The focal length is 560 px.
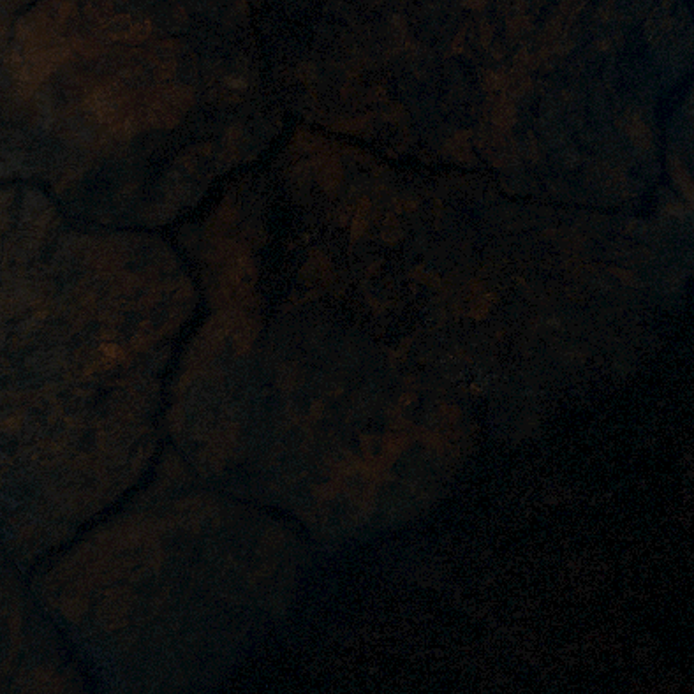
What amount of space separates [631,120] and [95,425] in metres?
4.86

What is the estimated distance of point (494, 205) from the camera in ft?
13.9

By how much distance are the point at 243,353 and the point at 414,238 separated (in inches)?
54.7

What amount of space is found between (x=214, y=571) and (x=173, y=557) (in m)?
0.26

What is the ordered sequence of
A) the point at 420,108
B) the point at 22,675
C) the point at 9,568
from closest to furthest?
the point at 22,675 → the point at 9,568 → the point at 420,108

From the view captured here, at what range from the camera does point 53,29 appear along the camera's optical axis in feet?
11.0

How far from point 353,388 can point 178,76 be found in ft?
7.73

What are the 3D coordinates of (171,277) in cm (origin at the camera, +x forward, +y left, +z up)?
(344, 107, 42)

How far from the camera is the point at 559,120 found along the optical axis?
4.76 m

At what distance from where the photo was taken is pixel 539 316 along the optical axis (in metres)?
3.53

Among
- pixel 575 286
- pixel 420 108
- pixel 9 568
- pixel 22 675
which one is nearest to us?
pixel 22 675

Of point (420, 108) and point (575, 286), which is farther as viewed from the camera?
point (420, 108)

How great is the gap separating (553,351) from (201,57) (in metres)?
2.98

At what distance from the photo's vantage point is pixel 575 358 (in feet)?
11.3

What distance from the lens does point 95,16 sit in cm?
343

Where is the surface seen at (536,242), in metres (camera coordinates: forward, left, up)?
(3.99, -1.33, 0.74)

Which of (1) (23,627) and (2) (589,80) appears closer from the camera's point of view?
(1) (23,627)

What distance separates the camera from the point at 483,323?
144 inches

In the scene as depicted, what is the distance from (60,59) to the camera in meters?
3.39

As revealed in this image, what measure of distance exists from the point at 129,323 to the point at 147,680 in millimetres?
1930

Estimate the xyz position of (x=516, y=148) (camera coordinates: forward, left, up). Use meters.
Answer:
(4.56, -1.37, 1.59)

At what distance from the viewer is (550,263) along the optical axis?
12.6 ft

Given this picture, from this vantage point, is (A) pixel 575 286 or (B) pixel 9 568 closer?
(B) pixel 9 568
